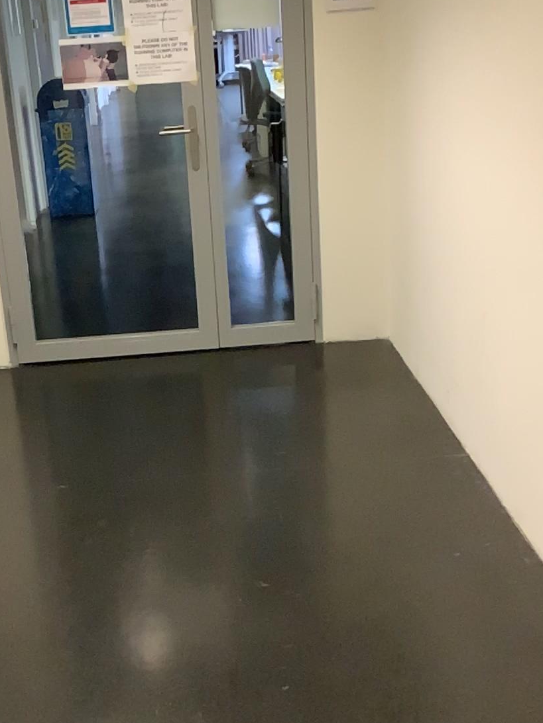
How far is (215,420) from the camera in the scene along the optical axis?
165 inches

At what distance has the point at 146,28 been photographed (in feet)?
14.9

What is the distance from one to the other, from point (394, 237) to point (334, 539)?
6.56 ft

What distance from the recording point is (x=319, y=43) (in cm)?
458

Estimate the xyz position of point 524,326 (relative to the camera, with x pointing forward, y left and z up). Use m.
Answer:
(3.03, -0.71, 0.10)

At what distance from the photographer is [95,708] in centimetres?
250

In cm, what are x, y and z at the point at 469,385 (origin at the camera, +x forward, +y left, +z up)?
(363, -67, -8)

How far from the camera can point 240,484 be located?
3633 millimetres

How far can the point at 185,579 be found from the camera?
3054 millimetres

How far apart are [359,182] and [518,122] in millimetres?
1936

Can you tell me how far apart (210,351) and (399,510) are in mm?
1817

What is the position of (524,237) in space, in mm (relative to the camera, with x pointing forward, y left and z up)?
(2977, -702, 348)

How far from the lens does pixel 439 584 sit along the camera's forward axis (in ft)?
9.72

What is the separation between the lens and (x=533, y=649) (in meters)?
2.64

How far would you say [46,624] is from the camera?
2.85m
